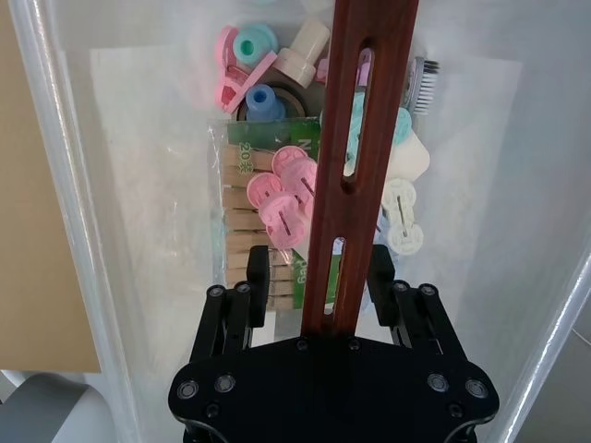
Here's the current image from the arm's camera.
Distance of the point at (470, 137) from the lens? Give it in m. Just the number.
0.260
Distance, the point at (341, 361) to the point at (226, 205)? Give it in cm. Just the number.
16.9
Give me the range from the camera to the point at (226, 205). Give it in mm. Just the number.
263
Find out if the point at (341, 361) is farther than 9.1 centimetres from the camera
Yes.
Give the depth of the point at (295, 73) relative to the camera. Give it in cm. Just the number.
23.1
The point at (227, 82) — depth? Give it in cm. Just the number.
23.5
